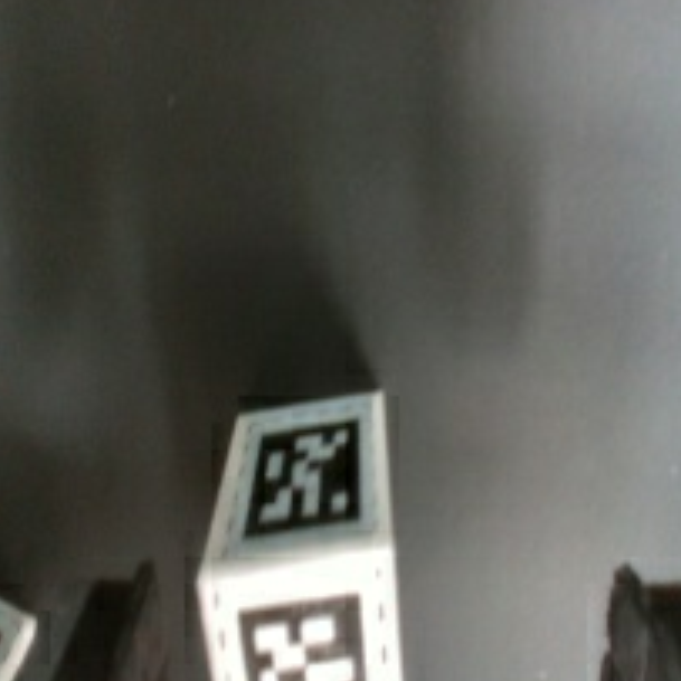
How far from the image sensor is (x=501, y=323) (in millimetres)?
104

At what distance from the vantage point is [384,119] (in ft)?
0.316

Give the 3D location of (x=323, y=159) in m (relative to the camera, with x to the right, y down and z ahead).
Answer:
(-0.003, -0.019, 0.098)

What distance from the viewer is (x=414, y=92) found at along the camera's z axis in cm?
9.5

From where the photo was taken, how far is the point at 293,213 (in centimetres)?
10.0

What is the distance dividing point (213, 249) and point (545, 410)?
0.069 metres

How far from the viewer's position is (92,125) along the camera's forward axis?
9.8cm

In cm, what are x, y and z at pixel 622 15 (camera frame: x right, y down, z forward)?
(4.9, -3.2, 9.1)

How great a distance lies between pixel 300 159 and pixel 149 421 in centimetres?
4.5

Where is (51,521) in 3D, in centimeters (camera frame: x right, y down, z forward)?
(-6.3, 2.2, 11.7)

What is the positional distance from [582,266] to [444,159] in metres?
0.030

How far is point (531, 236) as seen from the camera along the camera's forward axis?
10.0 cm

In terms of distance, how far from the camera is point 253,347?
10.7 centimetres

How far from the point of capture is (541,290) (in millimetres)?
103

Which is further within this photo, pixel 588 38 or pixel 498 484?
pixel 498 484

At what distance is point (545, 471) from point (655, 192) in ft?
0.122

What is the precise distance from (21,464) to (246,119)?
0.213ft

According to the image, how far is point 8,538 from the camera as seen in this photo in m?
0.118

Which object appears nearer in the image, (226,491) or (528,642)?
(226,491)

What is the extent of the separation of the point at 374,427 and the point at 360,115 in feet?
0.109
